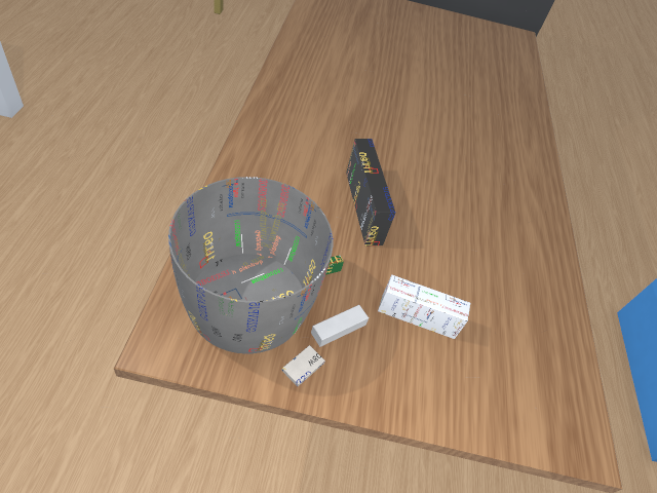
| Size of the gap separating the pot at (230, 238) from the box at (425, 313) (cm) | 11 |
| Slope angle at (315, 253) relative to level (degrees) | 85 |
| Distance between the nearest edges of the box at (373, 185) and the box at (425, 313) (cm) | 11 |
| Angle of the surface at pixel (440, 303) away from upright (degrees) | 90 |
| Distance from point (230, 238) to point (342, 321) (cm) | 23 |
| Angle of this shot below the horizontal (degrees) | 50 |
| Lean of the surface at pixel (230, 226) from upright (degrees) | 6 |
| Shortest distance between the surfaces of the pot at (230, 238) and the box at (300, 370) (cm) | 3 |
